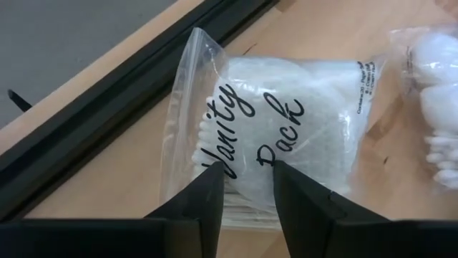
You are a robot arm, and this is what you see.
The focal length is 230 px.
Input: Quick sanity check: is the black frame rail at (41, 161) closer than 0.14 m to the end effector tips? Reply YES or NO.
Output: YES
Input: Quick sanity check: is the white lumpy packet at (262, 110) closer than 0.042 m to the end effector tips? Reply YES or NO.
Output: YES
